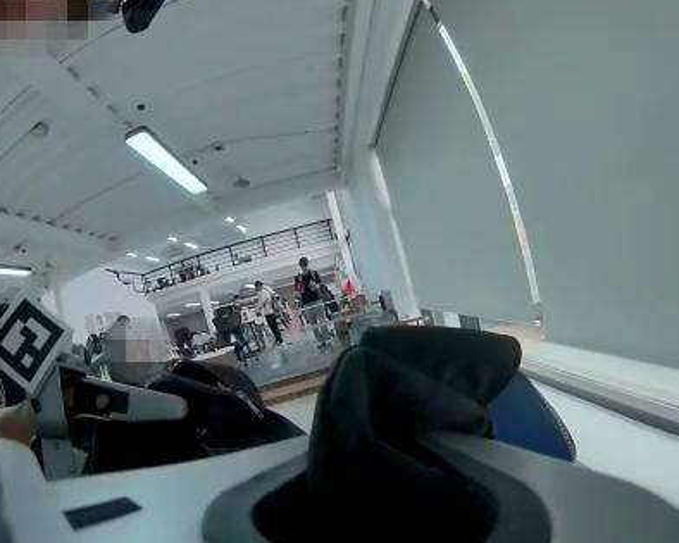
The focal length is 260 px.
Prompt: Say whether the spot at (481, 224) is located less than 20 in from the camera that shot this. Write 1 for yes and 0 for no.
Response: 0

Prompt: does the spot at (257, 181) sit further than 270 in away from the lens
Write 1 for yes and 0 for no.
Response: 0

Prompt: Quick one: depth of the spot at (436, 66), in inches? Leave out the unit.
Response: 44.9

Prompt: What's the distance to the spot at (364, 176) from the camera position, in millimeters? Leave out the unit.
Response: 2786

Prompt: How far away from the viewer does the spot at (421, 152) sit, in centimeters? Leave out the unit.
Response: 162.0

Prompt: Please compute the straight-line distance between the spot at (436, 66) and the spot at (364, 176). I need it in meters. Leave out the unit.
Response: 1.662

